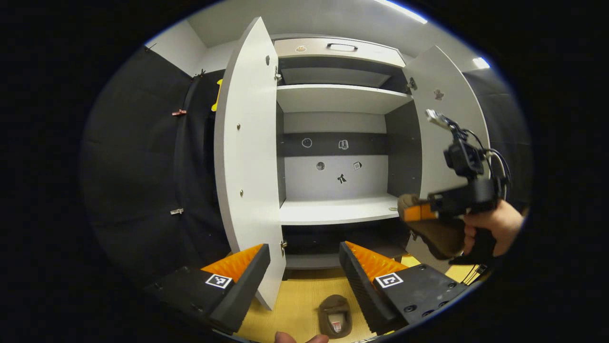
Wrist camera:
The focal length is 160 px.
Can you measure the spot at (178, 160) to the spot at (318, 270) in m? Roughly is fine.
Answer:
Around 1.04 m
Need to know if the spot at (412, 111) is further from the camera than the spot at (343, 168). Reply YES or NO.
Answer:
NO
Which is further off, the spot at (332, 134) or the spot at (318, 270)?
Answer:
The spot at (332, 134)
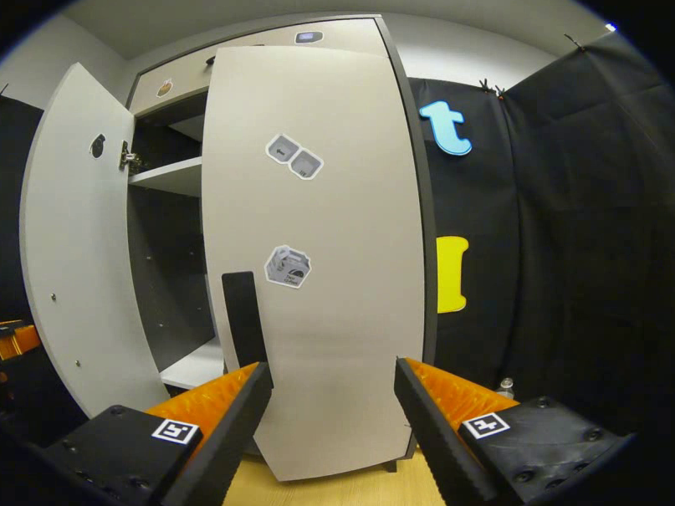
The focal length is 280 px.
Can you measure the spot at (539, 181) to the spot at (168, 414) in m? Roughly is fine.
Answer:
Around 1.21 m
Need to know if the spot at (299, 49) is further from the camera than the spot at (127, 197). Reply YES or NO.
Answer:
NO
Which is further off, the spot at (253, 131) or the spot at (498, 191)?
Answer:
The spot at (498, 191)
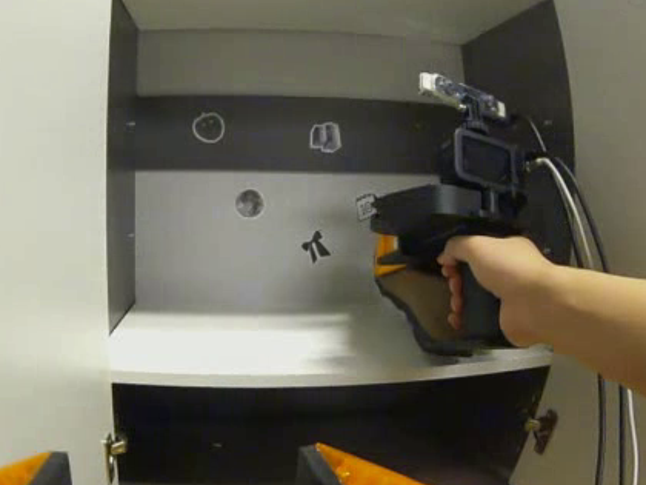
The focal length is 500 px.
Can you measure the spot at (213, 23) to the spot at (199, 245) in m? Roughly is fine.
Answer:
Around 0.36 m
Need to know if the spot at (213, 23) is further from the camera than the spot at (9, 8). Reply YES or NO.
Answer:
YES
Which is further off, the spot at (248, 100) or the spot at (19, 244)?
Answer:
The spot at (248, 100)
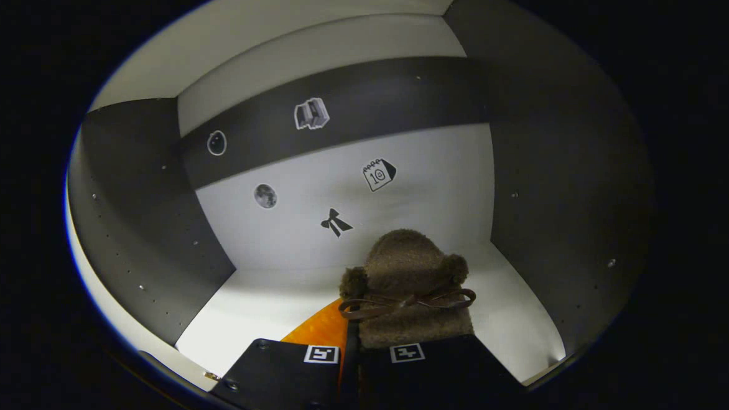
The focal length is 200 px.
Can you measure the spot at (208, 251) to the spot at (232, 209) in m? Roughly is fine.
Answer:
Around 0.12 m
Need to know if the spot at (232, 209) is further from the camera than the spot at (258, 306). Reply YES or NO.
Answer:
YES
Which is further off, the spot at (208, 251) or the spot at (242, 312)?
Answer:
The spot at (208, 251)
